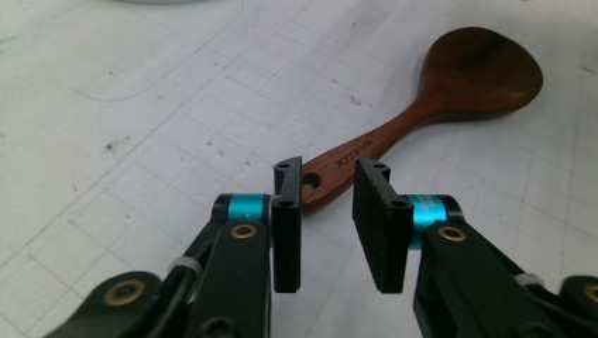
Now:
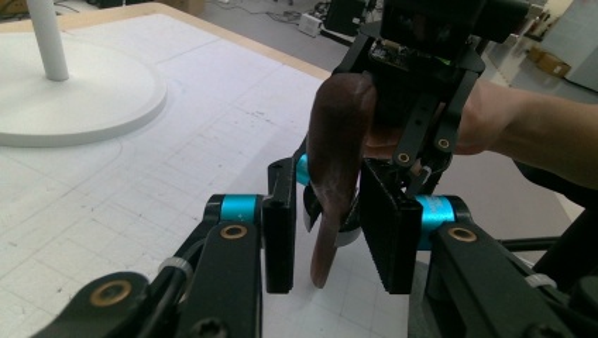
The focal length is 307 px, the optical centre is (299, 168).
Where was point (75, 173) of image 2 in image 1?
[202, 31]
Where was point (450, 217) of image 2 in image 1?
on the gripper
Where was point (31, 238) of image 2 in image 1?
[174, 93]
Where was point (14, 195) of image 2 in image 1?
[151, 51]
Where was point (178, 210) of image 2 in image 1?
[314, 71]
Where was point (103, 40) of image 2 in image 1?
out of view
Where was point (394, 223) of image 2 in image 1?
on the gripper
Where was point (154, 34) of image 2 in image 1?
out of view
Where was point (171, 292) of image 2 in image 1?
on the gripper
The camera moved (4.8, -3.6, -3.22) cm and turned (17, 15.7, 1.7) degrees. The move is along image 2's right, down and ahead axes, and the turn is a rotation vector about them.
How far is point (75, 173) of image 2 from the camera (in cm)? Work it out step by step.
Same point in image 1: (202, 31)
Lens distortion: small
With the camera's turn undone = (202, 31) rotated by (-17, -15.7, -1.7) degrees = (108, 124)
Parallax in y = 124 - 173 = -49 px
Pixels from centre = 124 - 168 = -44 px
Depth = (focal length * move down - pixels from centre * move ahead) / parallax = (307 * (-3.6) - (-44) * (-3.22)) / (-49) = (-1105.2 - 141.68) / (-49) = -1246.88 / (-49) = 25.4 cm
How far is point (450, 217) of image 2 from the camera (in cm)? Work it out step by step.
Same point in image 1: it moves with the camera, so can't triangulate
Estimated depth: about 8.0 cm
